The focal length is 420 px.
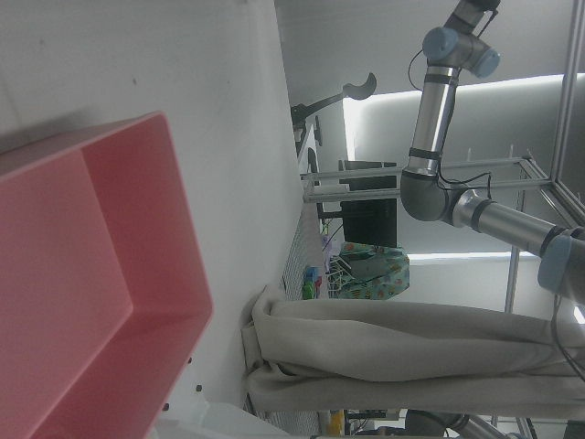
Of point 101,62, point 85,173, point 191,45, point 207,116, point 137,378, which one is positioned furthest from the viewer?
point 207,116

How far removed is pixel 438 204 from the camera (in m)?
1.118

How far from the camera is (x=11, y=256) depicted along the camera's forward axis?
34.8 centimetres

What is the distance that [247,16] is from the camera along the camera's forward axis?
42.05 inches

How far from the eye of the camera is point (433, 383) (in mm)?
848

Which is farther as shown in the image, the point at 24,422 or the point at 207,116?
the point at 207,116

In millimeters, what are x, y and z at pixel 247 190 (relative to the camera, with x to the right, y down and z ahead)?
(-111, -63, 983)

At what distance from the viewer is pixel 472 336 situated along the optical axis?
0.887 meters

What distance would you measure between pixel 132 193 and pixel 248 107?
63.4 cm

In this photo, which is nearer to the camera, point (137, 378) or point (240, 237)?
point (137, 378)

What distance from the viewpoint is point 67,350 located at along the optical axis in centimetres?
40.3

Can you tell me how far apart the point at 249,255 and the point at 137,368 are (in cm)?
55.2

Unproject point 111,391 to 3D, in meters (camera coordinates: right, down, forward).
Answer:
(-0.172, 0.164, 0.396)

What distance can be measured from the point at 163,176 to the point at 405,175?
0.822m

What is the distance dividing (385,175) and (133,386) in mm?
1648

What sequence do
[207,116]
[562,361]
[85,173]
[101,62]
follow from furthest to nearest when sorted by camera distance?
[562,361]
[207,116]
[101,62]
[85,173]

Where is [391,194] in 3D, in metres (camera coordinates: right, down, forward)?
(0.376, -0.090, 1.630)

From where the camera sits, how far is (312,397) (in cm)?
86.1

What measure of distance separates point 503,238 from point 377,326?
425 millimetres

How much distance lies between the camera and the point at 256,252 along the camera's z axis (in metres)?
1.026

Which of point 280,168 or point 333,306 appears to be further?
point 280,168

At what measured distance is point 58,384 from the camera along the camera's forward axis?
1.280 feet

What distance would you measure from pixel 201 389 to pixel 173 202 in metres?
0.346
